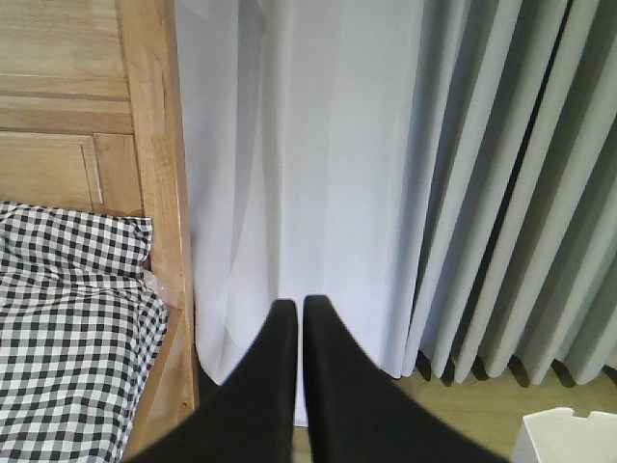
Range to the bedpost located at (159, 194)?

78.5 centimeters

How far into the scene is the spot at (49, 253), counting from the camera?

76.0 centimeters

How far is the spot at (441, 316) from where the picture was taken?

121.1 centimeters

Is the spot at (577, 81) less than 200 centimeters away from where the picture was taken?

yep

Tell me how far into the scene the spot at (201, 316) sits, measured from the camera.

96.5 centimeters

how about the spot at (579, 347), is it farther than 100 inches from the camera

nope

